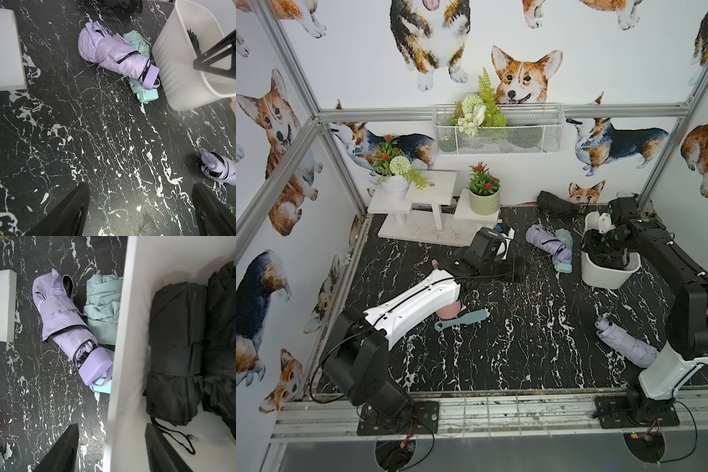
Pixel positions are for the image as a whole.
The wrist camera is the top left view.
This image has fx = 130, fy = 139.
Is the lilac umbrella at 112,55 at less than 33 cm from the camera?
yes
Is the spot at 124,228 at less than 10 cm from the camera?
no
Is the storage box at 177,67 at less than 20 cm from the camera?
no
